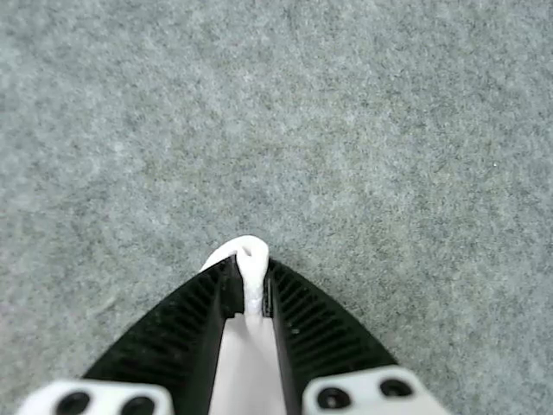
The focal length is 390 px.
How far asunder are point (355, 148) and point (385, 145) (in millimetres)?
14

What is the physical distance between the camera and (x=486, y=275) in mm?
170

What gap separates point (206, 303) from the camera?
0.349 ft

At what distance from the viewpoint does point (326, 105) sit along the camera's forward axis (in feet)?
0.539

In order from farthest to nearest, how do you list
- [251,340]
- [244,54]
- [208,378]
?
[244,54], [251,340], [208,378]

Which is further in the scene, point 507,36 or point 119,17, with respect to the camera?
point 507,36

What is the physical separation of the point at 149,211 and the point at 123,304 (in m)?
0.033

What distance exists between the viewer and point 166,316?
0.097 m

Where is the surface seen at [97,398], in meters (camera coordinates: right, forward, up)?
(-0.030, 0.069, -0.034)

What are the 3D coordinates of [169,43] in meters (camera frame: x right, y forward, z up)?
(-0.038, 0.154, 0.062)

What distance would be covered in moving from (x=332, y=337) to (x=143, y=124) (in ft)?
0.336

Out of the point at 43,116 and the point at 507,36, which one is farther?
the point at 507,36

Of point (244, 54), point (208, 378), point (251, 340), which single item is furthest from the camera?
point (244, 54)

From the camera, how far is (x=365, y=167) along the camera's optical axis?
0.538 ft

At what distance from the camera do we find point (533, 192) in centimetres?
18.0

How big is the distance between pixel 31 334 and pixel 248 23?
14.0 cm

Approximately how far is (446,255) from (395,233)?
2.5 cm

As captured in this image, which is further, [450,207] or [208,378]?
[450,207]

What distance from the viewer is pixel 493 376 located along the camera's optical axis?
164 millimetres

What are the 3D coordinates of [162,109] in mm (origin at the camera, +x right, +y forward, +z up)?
(-39, 149, 35)

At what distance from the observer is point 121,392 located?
70 millimetres

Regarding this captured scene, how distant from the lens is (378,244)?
0.161 m
